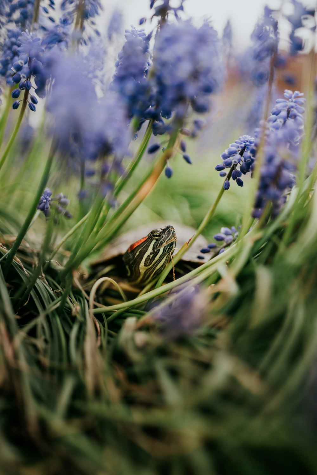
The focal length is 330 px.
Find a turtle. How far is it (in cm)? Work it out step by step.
Position in the image: (147, 253)
Endpoints: (92, 269), (204, 238)
Apparent span = √((204 - 92)² + (269 - 238)²) = 116 px
True span ≈ 9.2 cm
Depth = focal length × true span / apparent span = 330 × 9.2 / 116 = 26.2 cm
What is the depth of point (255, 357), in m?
0.12
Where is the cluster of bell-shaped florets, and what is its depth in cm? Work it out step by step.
Position in the image: (279, 152)
Endpoints: (259, 217), (291, 91)
Apparent span = √((291 - 259)² + (217 - 91)²) = 130 px
True span ≈ 6.2 cm
Depth = focal length × true span / apparent span = 330 × 6.2 / 130 = 15.7 cm
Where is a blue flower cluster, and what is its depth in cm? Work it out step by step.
Position in the image: (86, 118)
Endpoints: (61, 57), (112, 187)
Apparent span = √((112 - 61)² + (187 - 57)²) = 140 px
True span ≈ 6.1 cm
Depth = focal length × true span / apparent span = 330 × 6.1 / 140 = 14.4 cm
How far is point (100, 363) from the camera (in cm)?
13.7
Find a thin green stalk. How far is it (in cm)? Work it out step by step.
Position in the image: (129, 203)
Endpoints: (75, 266), (177, 131)
Apparent span = √((177 - 75)² + (266 - 131)²) = 169 px
True span ≈ 9.1 cm
Depth = focal length × true span / apparent span = 330 × 9.1 / 169 = 17.8 cm
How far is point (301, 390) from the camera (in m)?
0.11
